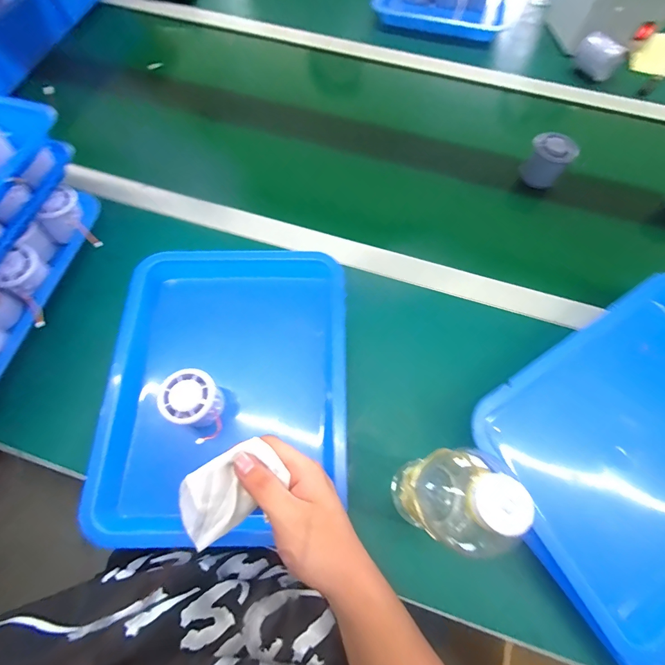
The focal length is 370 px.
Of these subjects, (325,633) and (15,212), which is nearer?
(325,633)

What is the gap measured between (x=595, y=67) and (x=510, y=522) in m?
0.794

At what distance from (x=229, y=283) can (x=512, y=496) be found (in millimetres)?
416

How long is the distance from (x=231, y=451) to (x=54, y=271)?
0.372m

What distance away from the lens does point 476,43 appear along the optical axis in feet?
2.389

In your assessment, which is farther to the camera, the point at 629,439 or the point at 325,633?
the point at 629,439

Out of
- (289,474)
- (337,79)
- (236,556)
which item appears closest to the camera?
(289,474)

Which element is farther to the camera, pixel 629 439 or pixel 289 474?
pixel 629 439

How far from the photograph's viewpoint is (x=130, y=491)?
41.6 cm

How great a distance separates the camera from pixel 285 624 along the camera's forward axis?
13.35 inches

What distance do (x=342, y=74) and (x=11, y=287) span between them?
1.317 metres

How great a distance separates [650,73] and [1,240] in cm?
106.0

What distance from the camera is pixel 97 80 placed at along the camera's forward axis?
80.4 cm

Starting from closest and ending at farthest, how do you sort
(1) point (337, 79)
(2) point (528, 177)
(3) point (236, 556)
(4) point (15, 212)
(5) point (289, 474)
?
(5) point (289, 474) < (3) point (236, 556) < (4) point (15, 212) < (2) point (528, 177) < (1) point (337, 79)

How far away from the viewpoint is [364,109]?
146.9 cm

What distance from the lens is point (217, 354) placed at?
49.9 cm

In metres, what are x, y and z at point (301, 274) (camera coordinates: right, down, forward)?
(-0.041, -0.080, 0.503)

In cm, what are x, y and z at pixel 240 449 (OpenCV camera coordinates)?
(-7.7, 9.8, 31.6)

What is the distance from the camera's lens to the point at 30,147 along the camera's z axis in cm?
41.4

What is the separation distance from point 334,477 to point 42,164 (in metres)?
0.509

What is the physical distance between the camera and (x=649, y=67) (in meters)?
0.657

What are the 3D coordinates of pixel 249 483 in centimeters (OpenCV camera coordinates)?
(-6.8, 12.2, 30.6)

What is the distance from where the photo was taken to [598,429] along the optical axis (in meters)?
0.410
